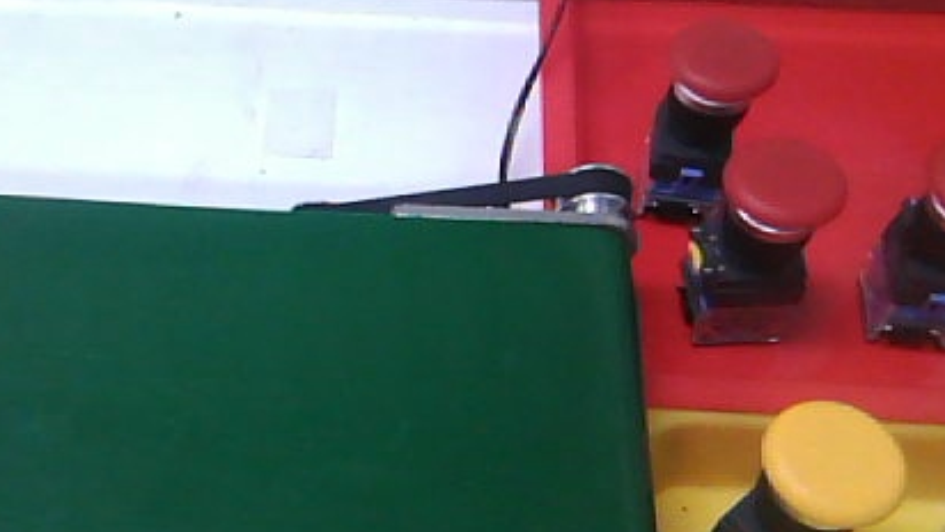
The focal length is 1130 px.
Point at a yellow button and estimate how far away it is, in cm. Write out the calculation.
Location: (831, 462)
Edge pixels: (764, 465), (904, 465)
Span in pixels = 904 - 764 = 140 px
True span ~ 3.7 cm
Distance = focal length * true span / span in pixels = 1130 * 3.7 / 140 = 29.9 cm
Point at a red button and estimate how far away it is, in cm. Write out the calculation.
Location: (723, 60)
Edge pixels: (670, 61), (778, 61)
Span in pixels = 778 - 670 = 108 px
True span ~ 3.6 cm
Distance = focal length * true span / span in pixels = 1130 * 3.6 / 108 = 37.7 cm
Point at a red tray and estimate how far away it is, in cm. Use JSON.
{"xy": [923, 33], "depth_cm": 50.7}
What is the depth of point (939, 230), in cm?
37.1
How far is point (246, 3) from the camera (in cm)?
53.0
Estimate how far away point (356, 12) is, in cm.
52.6
